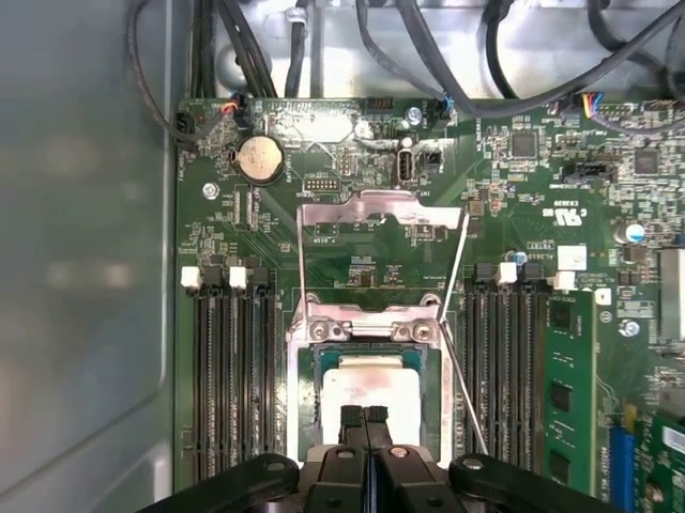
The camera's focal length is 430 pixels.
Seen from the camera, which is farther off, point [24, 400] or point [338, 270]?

Point [338, 270]

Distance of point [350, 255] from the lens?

197 mm

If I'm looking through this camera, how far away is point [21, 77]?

103 mm

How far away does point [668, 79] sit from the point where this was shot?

191 mm

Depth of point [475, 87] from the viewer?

213 mm

